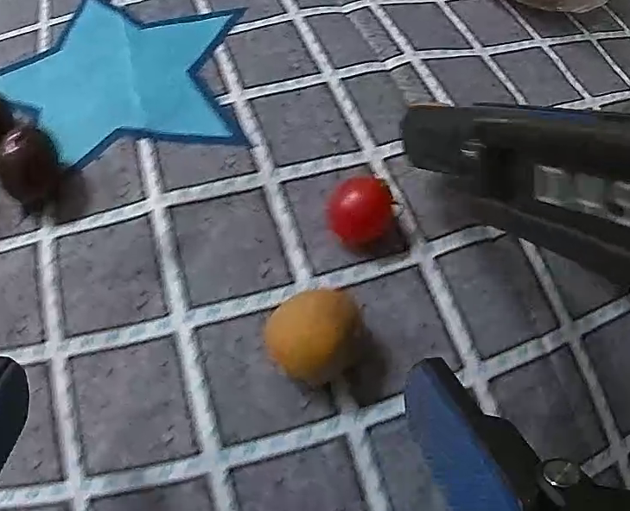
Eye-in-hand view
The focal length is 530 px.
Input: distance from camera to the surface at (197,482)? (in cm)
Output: 13.1 cm
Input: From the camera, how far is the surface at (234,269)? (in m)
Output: 0.163 m
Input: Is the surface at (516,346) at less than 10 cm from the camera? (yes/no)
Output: No
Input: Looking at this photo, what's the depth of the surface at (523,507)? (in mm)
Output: 73 mm
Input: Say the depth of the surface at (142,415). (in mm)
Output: 138 mm
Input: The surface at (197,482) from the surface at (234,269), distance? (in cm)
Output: 6.5 cm
